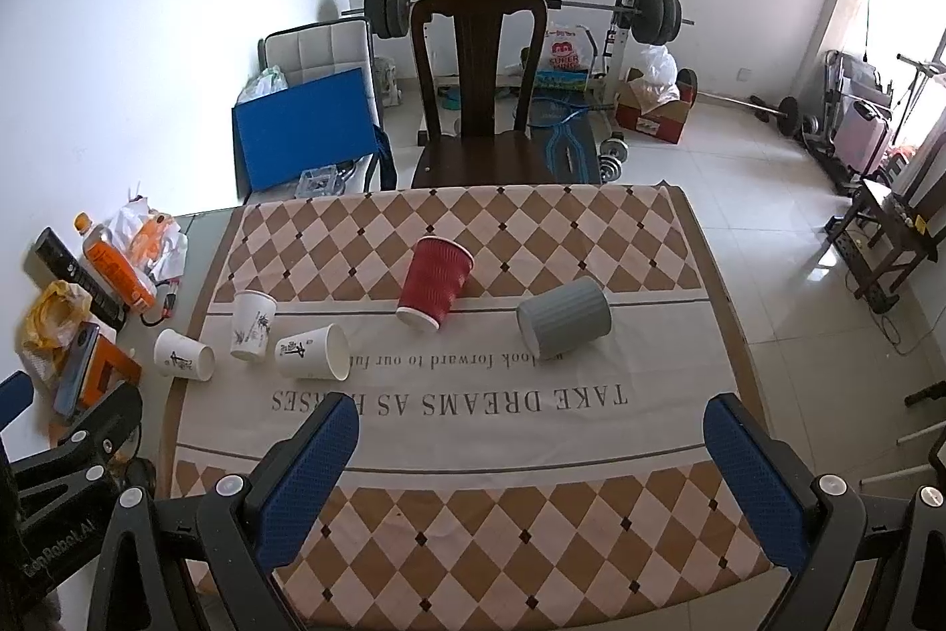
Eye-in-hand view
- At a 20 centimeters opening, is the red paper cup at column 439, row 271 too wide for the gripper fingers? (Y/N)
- N
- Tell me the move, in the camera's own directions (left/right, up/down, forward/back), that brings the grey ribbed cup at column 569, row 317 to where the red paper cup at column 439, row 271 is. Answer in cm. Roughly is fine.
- 17 centimeters to the left, 6 centimeters up, 4 centimeters forward
